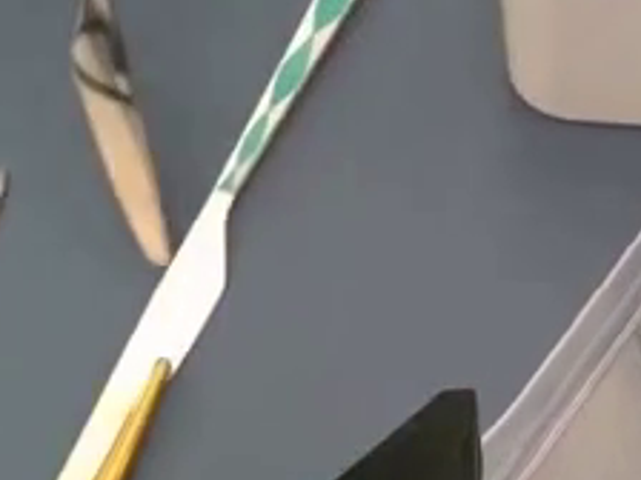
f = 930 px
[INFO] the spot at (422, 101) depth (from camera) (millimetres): 338
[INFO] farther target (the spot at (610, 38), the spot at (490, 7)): spot at (490, 7)
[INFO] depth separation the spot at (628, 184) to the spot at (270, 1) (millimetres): 57
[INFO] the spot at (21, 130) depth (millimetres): 356
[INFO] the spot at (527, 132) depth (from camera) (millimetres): 327
